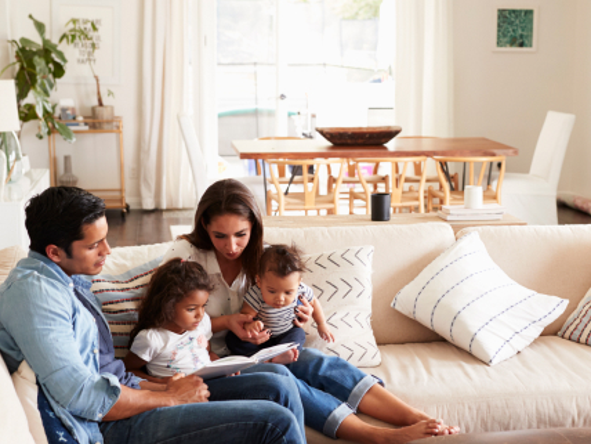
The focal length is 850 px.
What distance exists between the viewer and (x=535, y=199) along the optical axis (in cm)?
640

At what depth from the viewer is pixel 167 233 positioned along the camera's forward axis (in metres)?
6.87

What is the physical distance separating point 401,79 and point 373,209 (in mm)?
5087

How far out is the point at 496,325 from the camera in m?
2.83

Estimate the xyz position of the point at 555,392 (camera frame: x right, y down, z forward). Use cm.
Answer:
(78, 51, 252)

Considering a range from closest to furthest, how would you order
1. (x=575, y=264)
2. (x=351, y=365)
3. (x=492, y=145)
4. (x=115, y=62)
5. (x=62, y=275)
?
(x=62, y=275) → (x=351, y=365) → (x=575, y=264) → (x=492, y=145) → (x=115, y=62)

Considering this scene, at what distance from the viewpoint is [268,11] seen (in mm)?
8141

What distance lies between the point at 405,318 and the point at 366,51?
5.92 meters

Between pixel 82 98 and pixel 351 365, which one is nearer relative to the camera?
pixel 351 365

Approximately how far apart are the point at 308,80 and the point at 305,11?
0.68 m

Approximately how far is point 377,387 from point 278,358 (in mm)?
308

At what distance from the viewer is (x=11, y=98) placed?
14.1 ft

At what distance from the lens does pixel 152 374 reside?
2463 millimetres

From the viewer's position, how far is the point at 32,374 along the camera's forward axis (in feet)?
6.34

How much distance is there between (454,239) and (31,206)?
5.45ft

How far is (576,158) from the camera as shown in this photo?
835 centimetres

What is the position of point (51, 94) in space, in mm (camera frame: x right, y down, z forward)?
(-2130, -1111, 7652)

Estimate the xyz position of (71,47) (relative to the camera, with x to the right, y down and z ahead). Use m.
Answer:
(-1.96, -1.52, 7.64)

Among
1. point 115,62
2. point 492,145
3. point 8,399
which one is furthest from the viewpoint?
point 115,62

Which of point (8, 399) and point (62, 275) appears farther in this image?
point (62, 275)

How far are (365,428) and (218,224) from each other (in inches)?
29.9

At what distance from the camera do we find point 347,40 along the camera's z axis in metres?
8.58
